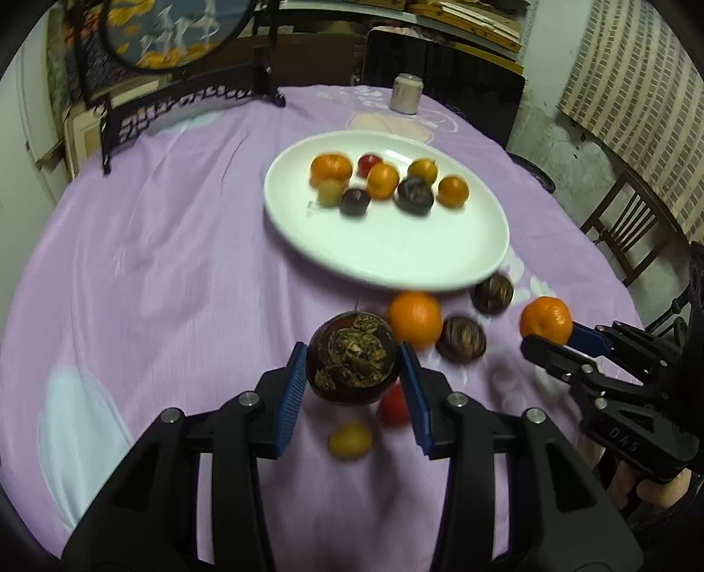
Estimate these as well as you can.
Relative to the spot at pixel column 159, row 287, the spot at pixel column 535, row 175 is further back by 97.8 centimetres.
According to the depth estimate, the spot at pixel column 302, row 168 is 28.3 centimetres from the camera.
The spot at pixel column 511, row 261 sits 26.2 centimetres from the camera.
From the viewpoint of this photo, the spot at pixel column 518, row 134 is 128.6 centimetres away.
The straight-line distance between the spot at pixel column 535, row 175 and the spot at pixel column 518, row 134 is 36.4 centimetres.
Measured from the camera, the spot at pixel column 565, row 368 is 11.1 centimetres away.
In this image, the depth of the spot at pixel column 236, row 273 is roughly 20.7 centimetres.
